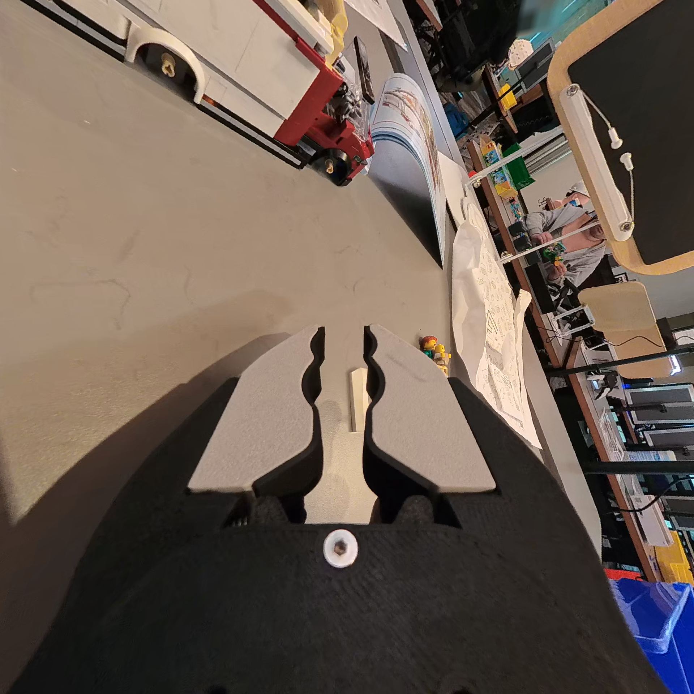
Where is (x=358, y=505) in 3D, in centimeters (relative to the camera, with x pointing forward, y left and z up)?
(16.1, -0.6, -8.8)

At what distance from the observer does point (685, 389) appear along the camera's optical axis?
1766 mm

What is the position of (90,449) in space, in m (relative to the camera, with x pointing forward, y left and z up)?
(0.094, 0.082, -0.033)

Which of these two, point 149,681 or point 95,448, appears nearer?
point 149,681

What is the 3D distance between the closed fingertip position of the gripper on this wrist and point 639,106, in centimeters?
51.6

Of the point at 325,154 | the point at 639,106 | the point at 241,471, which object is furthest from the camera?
the point at 639,106

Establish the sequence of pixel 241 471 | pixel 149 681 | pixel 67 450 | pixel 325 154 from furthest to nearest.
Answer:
pixel 325 154 > pixel 67 450 > pixel 241 471 > pixel 149 681

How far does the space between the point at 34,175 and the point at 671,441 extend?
9.333ft

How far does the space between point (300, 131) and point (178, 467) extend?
199 millimetres

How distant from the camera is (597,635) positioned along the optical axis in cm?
4.4

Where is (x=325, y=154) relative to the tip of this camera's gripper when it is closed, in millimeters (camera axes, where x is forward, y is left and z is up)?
(57, 14, 125)

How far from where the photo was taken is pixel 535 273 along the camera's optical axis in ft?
4.732

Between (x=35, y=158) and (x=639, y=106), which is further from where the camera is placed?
(x=639, y=106)

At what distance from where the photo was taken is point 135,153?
0.422 feet

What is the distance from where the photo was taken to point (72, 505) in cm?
8.7

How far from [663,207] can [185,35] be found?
527 millimetres

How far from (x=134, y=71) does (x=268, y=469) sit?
0.637 feet

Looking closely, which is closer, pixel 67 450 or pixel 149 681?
pixel 149 681

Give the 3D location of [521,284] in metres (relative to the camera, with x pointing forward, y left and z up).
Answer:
(1.457, -0.873, 0.312)

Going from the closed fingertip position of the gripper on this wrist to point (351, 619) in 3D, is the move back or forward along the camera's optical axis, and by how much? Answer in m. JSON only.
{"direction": "back", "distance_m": 0.102}

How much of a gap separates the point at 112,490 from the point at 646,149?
604 millimetres

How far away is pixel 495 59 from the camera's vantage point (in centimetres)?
293.4

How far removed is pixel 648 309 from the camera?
4.403 feet

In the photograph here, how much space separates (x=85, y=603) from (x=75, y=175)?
0.139 meters

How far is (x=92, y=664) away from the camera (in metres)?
0.038

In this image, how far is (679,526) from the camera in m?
1.967

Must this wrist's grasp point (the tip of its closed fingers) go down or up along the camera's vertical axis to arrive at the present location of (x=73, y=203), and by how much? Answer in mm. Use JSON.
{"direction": "up", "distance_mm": 45}
